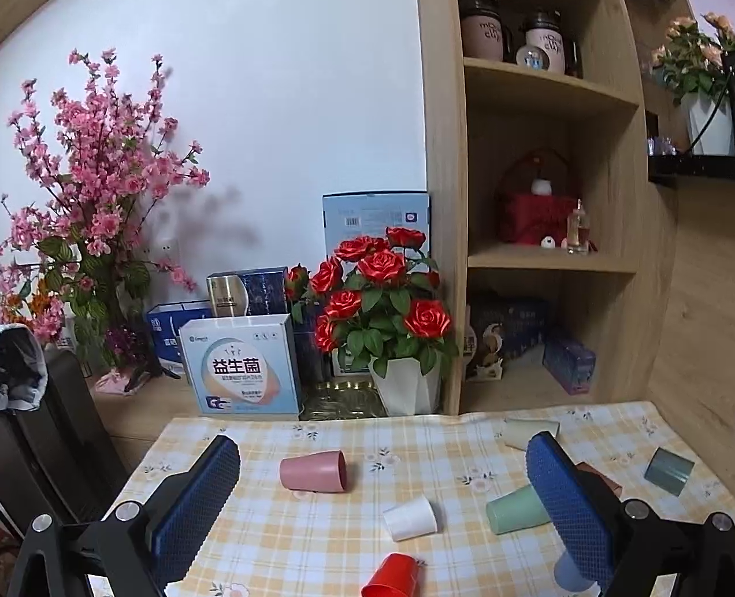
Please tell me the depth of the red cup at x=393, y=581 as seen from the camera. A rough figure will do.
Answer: approximately 31 centimetres
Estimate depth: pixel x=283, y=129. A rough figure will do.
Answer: approximately 90 centimetres
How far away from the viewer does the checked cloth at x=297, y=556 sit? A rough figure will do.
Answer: approximately 40 centimetres
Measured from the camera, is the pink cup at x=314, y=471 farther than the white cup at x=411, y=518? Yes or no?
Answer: yes
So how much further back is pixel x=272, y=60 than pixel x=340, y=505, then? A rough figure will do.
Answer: approximately 33 centimetres
